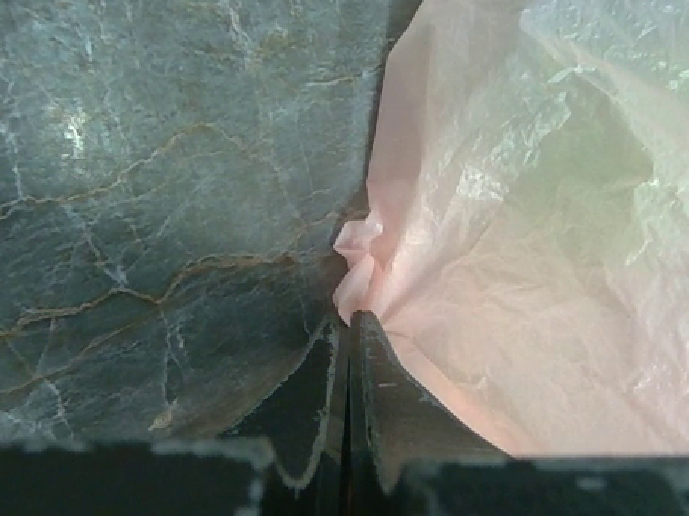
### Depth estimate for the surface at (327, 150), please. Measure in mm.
139 mm

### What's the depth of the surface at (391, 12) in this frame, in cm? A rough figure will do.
14 cm

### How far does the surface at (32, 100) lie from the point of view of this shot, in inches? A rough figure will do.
4 in

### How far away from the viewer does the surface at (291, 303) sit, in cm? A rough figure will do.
15 cm

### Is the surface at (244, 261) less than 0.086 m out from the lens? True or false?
False

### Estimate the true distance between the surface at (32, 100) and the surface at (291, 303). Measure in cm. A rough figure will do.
7 cm

